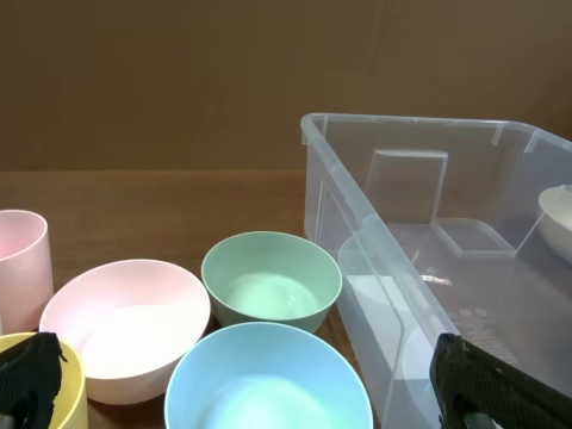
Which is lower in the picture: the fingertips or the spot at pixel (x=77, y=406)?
the spot at pixel (x=77, y=406)
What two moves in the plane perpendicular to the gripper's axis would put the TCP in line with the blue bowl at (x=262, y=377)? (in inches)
0.4 in right / 6.1 in down
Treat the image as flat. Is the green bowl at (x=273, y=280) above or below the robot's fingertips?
above
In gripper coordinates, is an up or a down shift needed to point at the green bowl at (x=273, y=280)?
down
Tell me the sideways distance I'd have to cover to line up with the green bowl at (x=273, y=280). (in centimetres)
2.4 cm right
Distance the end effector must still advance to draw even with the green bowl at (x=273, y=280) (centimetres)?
about 24.5 cm
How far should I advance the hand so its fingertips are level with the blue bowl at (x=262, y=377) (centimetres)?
about 12.8 cm
